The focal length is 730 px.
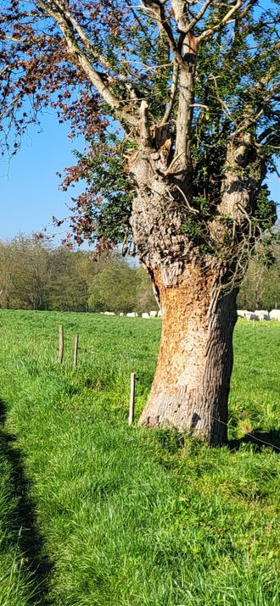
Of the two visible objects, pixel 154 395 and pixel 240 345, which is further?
pixel 240 345

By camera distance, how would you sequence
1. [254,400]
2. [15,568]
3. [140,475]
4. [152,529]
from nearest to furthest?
[15,568]
[152,529]
[140,475]
[254,400]

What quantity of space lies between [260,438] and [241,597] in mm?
7828

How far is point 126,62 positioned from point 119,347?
18448 millimetres

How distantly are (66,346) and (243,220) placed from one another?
56.2ft

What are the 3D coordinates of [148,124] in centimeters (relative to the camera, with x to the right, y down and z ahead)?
(13, -289, 1150)

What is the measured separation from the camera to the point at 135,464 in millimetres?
9204

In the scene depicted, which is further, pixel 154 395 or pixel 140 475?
pixel 154 395

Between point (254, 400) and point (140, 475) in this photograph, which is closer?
point (140, 475)

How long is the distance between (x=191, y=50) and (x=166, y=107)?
0.94 m

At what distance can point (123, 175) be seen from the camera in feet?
41.2

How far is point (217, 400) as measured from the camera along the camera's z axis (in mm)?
11781

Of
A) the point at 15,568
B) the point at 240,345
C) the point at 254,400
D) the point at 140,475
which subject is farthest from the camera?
the point at 240,345

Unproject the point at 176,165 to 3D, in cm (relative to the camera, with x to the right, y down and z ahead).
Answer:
(55, -209, 1091)

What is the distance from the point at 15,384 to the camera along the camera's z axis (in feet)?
51.9

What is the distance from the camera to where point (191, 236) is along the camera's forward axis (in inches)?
451

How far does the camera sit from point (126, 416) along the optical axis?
1282cm

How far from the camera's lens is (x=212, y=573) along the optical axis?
6101 millimetres

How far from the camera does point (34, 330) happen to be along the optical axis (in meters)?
33.3

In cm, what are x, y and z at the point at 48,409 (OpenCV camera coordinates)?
(-157, 180, 1253)

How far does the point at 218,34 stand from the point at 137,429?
6281 millimetres

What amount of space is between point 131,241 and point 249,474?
15.6ft

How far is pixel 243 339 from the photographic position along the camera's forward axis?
129 ft
